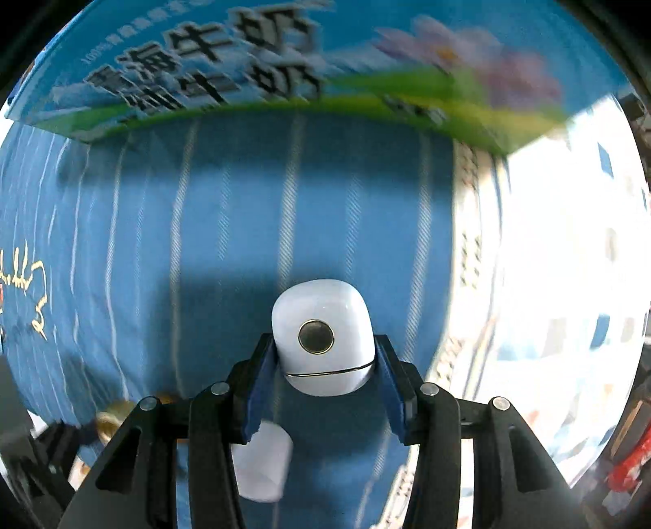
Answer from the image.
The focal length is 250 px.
* **estimated 3D distance, the white rounded earbud case at (x=323, y=346) to the white cup at (x=262, y=464):** 8 centimetres.
* **the white rounded earbud case breadth:** 4 centimetres.
